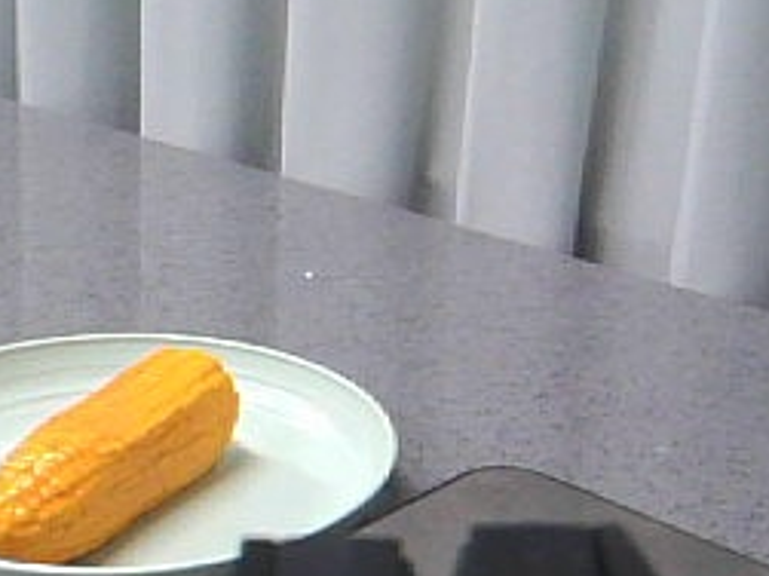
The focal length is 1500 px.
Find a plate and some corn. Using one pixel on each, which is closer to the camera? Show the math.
Plate: at (317, 445), depth ~ 58.9 cm
Corn: at (145, 436), depth ~ 52.9 cm
Comparison: 52.9 < 58.9
Closer to the camera: corn
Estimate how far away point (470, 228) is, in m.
0.911
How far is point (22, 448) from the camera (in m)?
0.509
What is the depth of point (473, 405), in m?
0.657
